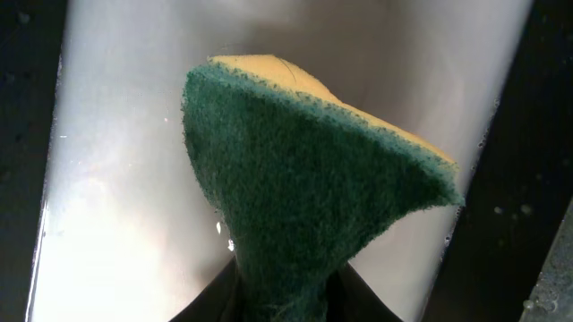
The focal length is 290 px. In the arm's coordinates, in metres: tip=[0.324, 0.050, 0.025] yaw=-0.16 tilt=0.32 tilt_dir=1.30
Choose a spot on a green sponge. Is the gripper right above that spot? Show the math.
Green sponge: at (313, 173)
Going straight down, the gripper lands at: (285, 264)
Offset right in the image: about 0.005 m
Offset up in the image: about 0.035 m
Image right, in the arm's axes = (cos(yaw), sin(yaw)) = (cos(-0.16), sin(-0.16)) = (0.987, -0.159)
Image up, in the arm's axes = (-sin(yaw), cos(yaw)) = (0.159, 0.987)
Move = offset right * image right + offset up * image up = 0.005 * (0.987, -0.159) + 0.035 * (0.159, 0.987) = (0.011, 0.034) m
Target = tip + move = (0.324, 0.050) + (0.011, 0.034) = (0.335, 0.084) m
Distance to move = sqrt(0.011^2 + 0.034^2) = 0.036 m
Lined up (within 0.02 m)? 0.036 >= 0.02, so no
